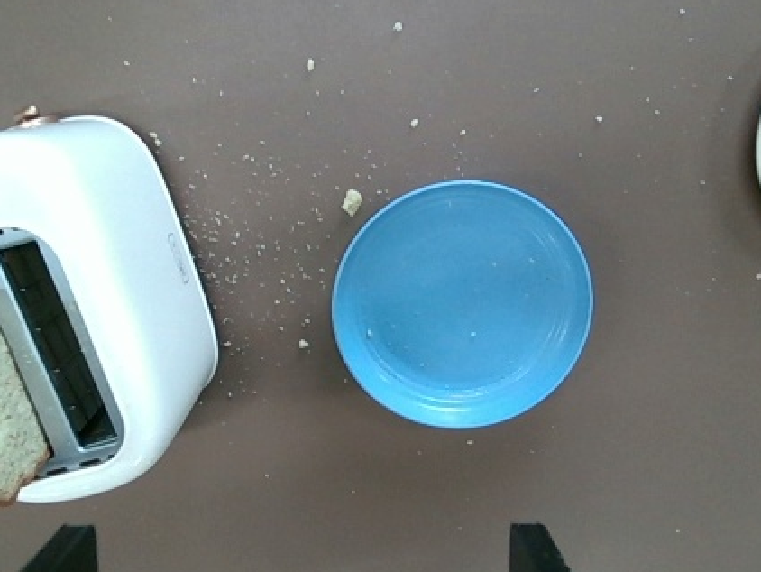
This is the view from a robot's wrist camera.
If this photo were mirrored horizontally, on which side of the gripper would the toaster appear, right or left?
Right
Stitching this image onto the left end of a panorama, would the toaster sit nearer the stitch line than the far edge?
No
